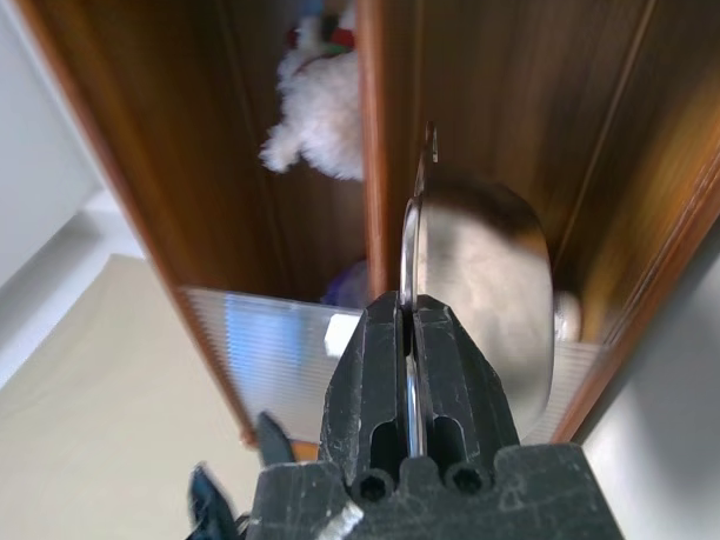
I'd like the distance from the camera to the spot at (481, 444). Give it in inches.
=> The spot at (481, 444) sits about 2.7 in away.
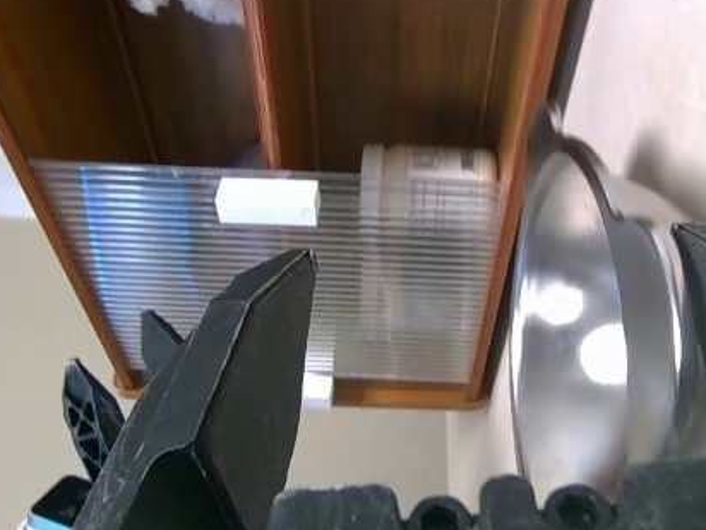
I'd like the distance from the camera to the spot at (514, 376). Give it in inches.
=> The spot at (514, 376) sits about 10.9 in away.
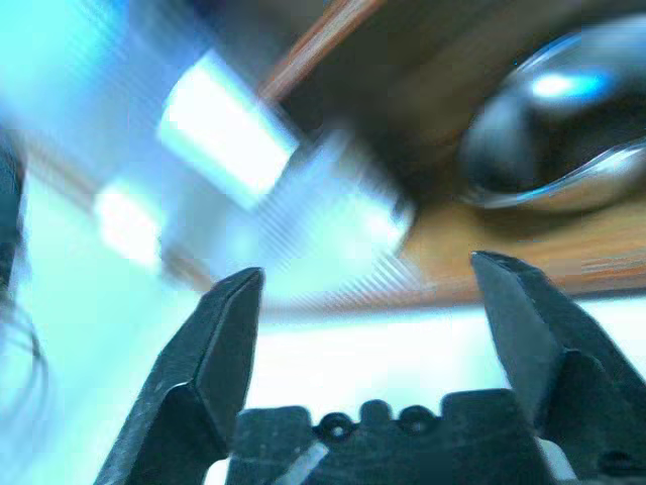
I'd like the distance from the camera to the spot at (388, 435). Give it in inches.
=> The spot at (388, 435) sits about 2.4 in away.
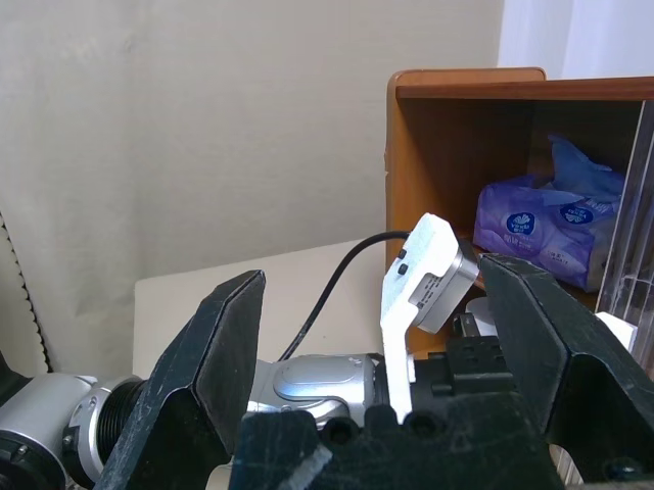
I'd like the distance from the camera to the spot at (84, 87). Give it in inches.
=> The spot at (84, 87) sits about 24.8 in away.
